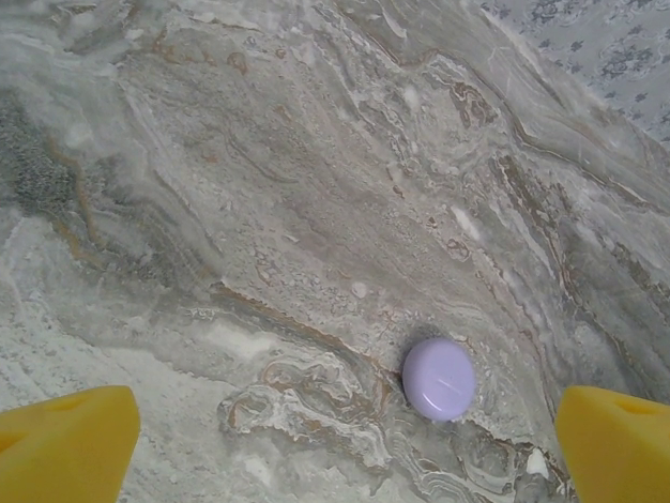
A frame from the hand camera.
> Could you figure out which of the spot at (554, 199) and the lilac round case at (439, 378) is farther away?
spot at (554, 199)
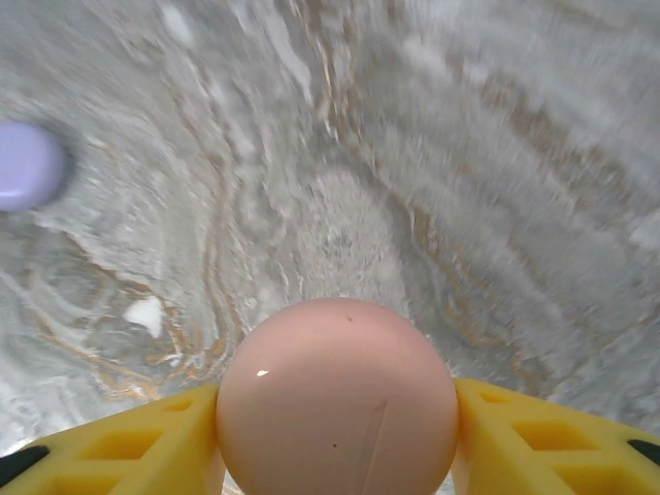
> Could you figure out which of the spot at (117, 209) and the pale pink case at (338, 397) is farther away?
spot at (117, 209)
